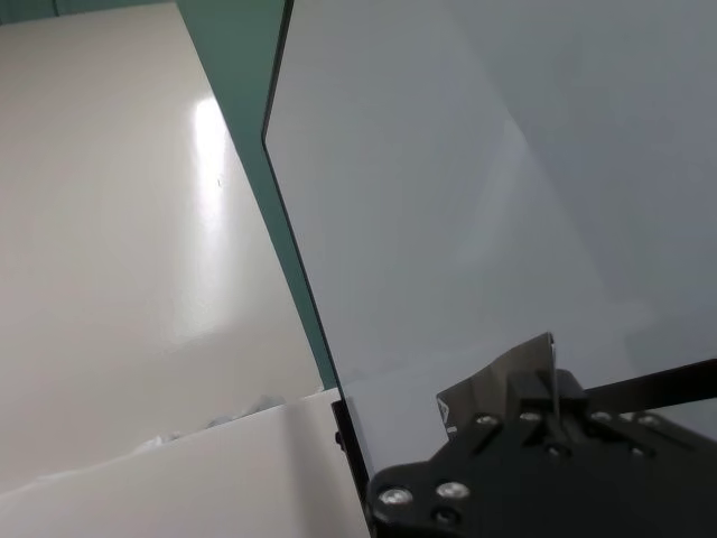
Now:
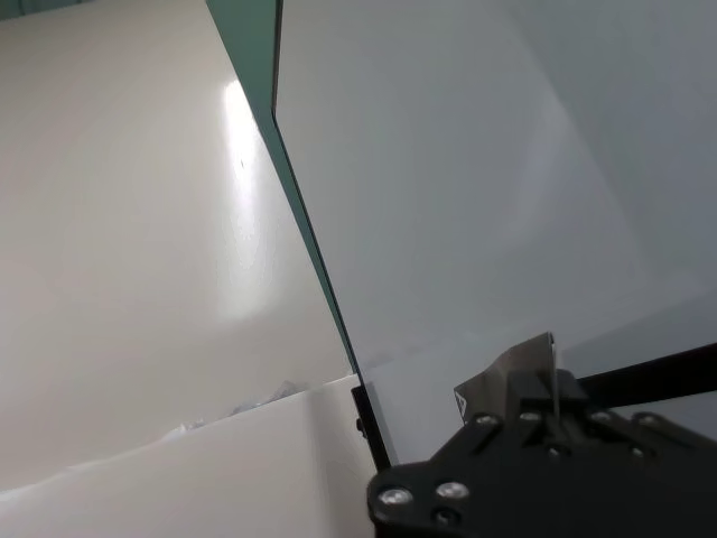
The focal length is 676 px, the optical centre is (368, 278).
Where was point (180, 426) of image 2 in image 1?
[156, 438]
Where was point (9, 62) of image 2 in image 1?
out of view
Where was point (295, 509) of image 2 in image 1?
[271, 520]
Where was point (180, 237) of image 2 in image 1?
[155, 251]
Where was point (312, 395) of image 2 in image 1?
[288, 409]
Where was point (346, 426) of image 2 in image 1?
[324, 440]
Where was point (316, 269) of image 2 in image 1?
[289, 286]
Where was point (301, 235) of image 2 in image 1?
[275, 253]
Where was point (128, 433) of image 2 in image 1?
[101, 446]
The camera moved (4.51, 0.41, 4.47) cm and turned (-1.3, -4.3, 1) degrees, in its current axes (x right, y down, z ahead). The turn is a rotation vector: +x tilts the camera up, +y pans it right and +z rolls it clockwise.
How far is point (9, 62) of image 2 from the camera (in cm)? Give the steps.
Same point in image 1: out of view, so can't triangulate
Depth ≈ 147.9 cm
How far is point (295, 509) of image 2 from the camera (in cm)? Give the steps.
Same point in image 1: (271, 520)
Lens distortion: small
Corrected for the turn = (271, 520) rotated by (1.3, 4.3, -1) degrees = (327, 502)
Disparity in x = 327 − 295 = 32 px
Pixels from centre = 327 − 368 = -41 px
Depth = (focal length × move right − pixels from centre × move ahead) / disparity = (676 × 4.51 − (-41) × 4.47) / 32 = (3048.76 − (-183.27)) / 32 = 3232.03 / 32 = 101.0 cm
